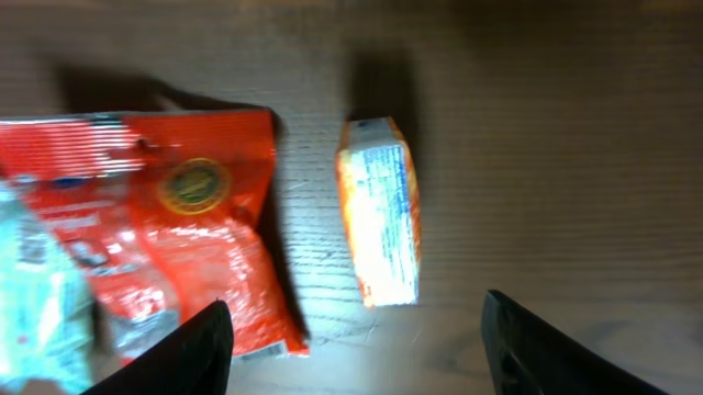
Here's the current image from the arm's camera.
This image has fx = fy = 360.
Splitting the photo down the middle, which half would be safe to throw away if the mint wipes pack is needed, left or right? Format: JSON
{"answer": "right"}

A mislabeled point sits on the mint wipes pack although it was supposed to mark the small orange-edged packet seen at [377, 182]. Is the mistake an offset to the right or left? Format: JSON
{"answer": "left"}

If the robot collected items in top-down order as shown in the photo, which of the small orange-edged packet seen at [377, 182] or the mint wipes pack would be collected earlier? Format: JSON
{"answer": "the small orange-edged packet"}

